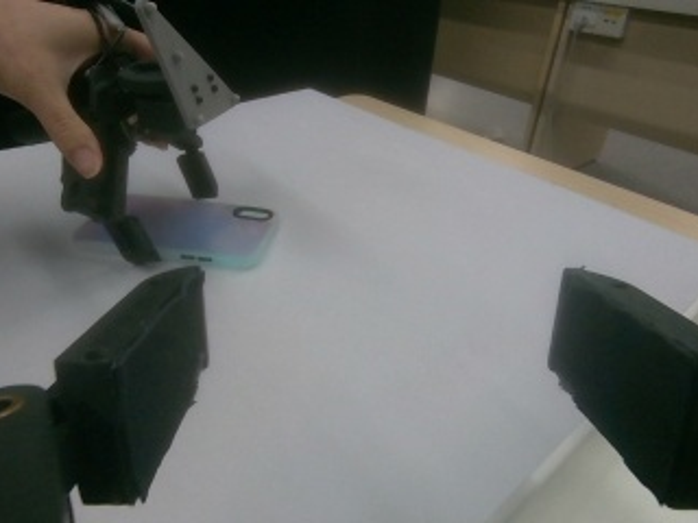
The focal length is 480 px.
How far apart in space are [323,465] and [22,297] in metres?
0.228

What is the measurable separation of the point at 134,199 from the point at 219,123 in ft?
0.643

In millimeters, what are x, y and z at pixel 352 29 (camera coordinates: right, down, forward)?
(10, -763, 1554)

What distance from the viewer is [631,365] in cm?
7.9

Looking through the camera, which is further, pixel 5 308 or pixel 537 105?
pixel 537 105

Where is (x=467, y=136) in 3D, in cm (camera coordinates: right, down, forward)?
(15.1, -16.0, 60.8)

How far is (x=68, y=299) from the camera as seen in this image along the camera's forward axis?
30.0 cm

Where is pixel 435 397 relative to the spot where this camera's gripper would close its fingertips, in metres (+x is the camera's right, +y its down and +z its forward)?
(0.039, 0.064, 0.133)

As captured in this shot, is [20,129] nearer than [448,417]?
No

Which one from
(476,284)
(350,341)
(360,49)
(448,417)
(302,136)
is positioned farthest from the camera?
(360,49)

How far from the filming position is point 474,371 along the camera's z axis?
0.261 meters

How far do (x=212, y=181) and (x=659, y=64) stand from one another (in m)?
1.537

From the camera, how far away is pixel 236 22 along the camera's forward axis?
51.31 inches

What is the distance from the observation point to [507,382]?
25.6 centimetres

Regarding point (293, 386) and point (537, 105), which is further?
point (537, 105)

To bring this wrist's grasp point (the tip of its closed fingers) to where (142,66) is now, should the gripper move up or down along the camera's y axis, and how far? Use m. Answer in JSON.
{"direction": "up", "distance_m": 0.128}

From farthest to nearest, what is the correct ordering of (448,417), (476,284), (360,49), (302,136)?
1. (360,49)
2. (302,136)
3. (476,284)
4. (448,417)

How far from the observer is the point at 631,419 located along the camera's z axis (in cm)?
7.9

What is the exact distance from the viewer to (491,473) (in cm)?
21.2

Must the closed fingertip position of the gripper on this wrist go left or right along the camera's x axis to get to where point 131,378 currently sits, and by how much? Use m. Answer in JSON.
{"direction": "left", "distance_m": 0.036}

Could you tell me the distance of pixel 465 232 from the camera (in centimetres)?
38.2

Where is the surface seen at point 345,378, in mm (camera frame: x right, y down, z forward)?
(-2, 63, 254)

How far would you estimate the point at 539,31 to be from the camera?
1614mm

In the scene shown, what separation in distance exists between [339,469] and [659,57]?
5.421 feet

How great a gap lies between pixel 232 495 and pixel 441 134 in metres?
0.517

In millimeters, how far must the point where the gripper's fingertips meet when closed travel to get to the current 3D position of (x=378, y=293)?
204

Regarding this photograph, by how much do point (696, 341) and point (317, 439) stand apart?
0.181m
